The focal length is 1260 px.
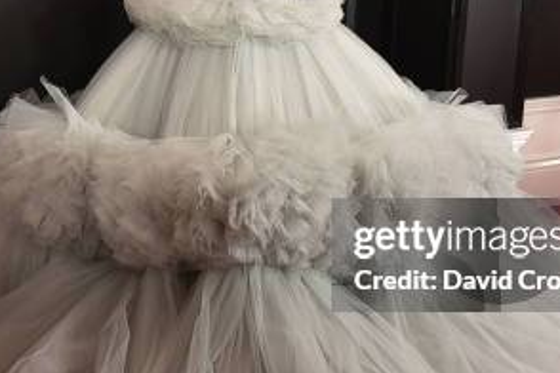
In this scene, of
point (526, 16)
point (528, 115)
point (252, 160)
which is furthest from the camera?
point (528, 115)

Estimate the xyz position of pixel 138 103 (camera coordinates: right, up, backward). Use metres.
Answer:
(-0.36, 0.21, -3.15)

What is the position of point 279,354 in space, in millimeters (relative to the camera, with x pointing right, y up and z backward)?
(-3, -366, -2762)

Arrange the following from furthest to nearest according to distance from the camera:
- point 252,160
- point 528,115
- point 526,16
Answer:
1. point 528,115
2. point 526,16
3. point 252,160

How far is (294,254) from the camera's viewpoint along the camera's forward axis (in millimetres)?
2825

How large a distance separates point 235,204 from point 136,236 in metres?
0.28

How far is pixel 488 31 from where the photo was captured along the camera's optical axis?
389 cm

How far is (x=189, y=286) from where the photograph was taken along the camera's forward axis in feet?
9.90

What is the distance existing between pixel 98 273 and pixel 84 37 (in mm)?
979

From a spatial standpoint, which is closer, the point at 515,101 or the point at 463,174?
the point at 463,174

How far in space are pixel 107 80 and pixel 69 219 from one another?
404mm

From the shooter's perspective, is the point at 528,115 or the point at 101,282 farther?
the point at 528,115

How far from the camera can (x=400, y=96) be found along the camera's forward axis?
3231mm

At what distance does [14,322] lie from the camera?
307 cm

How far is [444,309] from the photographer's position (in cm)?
310

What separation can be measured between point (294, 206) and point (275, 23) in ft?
1.69

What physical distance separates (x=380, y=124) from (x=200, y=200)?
56 cm

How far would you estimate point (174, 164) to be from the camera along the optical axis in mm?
2843

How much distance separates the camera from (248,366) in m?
2.77

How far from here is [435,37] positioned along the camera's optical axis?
3.93 meters

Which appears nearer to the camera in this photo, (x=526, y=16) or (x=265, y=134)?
(x=265, y=134)

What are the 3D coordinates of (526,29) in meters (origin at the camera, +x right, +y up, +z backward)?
(0.78, 0.50, -3.98)

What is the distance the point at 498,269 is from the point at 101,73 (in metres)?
1.24
